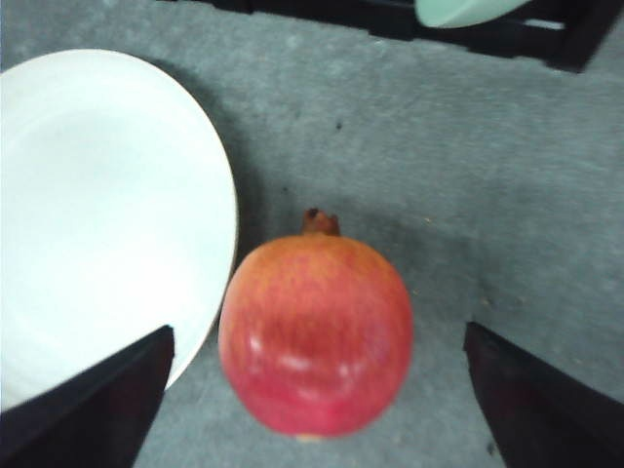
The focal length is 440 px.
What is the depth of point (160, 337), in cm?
11.5
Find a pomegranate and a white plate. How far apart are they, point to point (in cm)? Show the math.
Pomegranate: pixel (315, 336), depth ≈ 14.4 cm
White plate: pixel (97, 214), depth ≈ 24.8 cm
Difference in the image plane ≈ 13.1 cm
Depth difference = 24.8 − 14.4 = 10.4 cm
Distance = √(difference in the image plane² + depth difference²) = √(13.1² + 10.4²) = 16.7 cm
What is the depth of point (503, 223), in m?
0.21
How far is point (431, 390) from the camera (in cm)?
20.2
